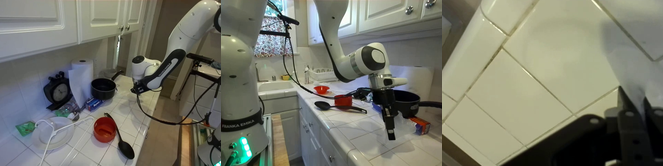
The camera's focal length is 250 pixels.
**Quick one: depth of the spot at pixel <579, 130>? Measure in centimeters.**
11.3 centimeters

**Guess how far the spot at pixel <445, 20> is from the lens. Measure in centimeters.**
155.3 centimeters

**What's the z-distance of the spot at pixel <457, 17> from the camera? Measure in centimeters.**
165.6 centimeters

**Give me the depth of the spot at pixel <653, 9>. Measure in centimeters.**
17.7 centimeters

